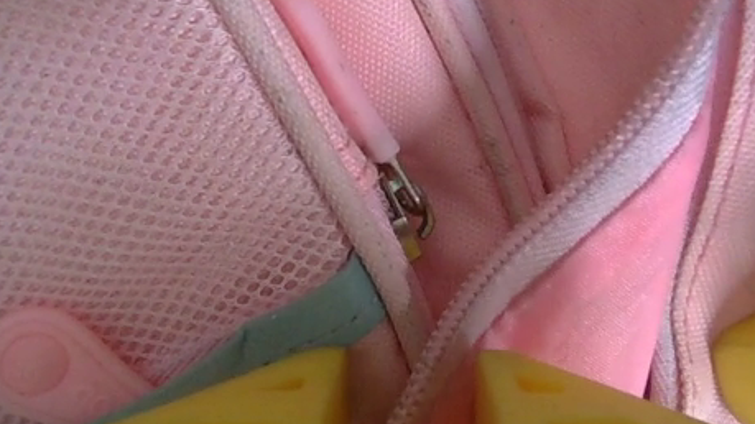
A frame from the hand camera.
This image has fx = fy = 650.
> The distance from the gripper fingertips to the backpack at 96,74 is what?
around 0.060m
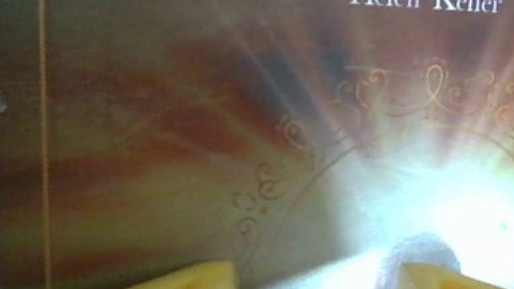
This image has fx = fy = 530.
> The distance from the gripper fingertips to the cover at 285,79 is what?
around 0.037m
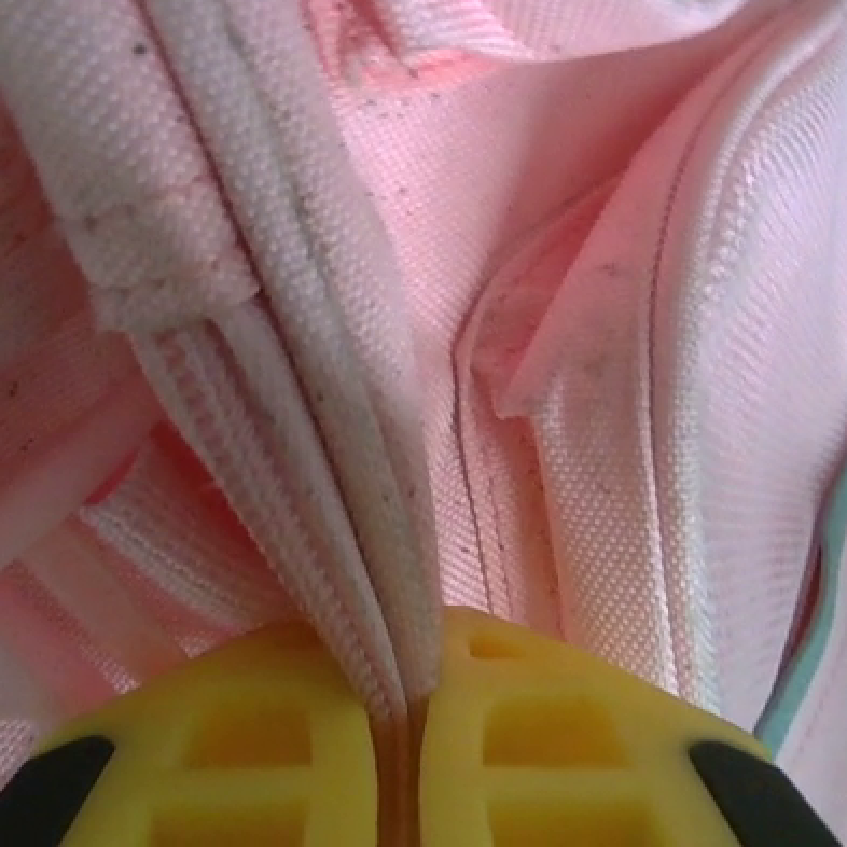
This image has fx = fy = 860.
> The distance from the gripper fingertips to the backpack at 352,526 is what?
around 0.027m
